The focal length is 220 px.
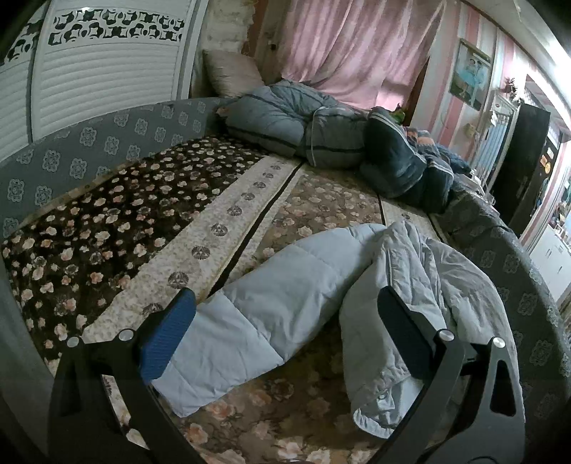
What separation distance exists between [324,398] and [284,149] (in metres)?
1.12

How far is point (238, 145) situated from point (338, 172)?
57.7 centimetres

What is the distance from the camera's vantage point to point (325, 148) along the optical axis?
1.10m

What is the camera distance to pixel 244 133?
46.15 inches

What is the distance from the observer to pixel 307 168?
1113 mm

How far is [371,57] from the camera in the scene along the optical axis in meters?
1.40

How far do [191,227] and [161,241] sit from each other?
0.10 meters

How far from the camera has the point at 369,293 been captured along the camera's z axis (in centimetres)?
33.1

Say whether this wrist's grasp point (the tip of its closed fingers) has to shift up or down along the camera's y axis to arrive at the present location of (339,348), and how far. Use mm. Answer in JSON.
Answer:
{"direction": "down", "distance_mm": 176}

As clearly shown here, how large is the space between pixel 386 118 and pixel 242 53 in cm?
158.7

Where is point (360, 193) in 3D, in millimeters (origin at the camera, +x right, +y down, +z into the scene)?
(356, -181, 984)

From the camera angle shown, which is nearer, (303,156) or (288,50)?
(303,156)

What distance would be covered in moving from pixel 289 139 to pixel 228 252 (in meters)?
0.82

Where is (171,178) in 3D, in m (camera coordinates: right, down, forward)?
(-0.431, -0.207, 0.762)

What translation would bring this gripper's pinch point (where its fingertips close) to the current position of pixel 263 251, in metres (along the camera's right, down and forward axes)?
(-0.051, 0.011, 0.425)

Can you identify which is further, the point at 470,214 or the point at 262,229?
the point at 470,214

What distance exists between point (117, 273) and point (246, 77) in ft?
5.85

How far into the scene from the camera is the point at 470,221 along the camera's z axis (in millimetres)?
744

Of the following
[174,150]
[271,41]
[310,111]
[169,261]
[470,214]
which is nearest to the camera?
[169,261]

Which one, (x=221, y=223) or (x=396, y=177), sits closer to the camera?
(x=221, y=223)

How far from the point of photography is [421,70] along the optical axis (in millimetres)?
1365

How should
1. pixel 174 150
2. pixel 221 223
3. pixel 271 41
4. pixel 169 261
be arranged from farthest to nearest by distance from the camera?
pixel 271 41, pixel 174 150, pixel 221 223, pixel 169 261

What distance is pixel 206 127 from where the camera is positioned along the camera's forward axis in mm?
1205

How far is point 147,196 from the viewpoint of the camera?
637 mm

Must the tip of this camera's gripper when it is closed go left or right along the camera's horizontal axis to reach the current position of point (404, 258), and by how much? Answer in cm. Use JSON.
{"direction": "right", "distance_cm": 25.1}

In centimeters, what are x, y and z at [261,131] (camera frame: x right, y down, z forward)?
(-12.5, -55.6, 113.0)

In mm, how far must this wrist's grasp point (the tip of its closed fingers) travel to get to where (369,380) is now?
192
